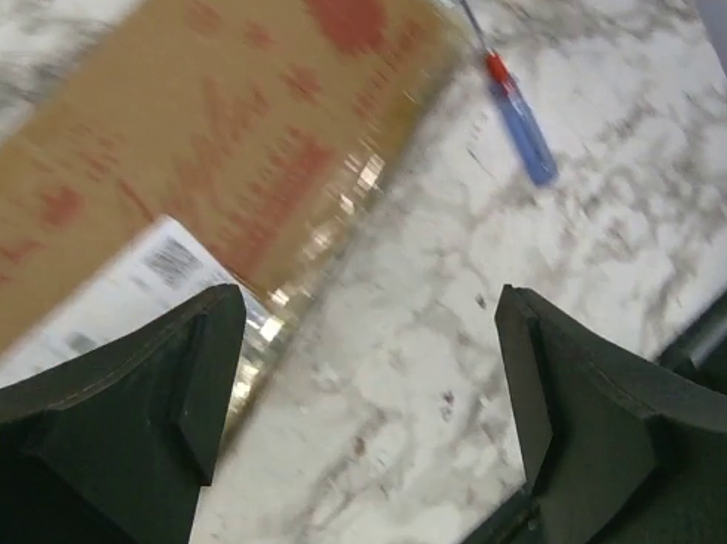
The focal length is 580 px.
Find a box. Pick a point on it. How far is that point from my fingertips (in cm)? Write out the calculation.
Where the fingertips would meet: pixel (370, 300), depth ≈ 14.9 cm
Box: pixel (186, 146), depth ≈ 24.9 cm
Ahead = object depth − fingertip depth = 24.9 − 14.9 = 10.0 cm
Right of the fingertips ≈ -8.4 cm
Down from the fingertips ≈ -5.3 cm
Total distance = √(ahead² + right² + down²) = √(10.0² + (-8.4)² + (-5.3)²) = 14.1 cm
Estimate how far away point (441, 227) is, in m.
0.456
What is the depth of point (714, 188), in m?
0.634
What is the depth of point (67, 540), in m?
0.071
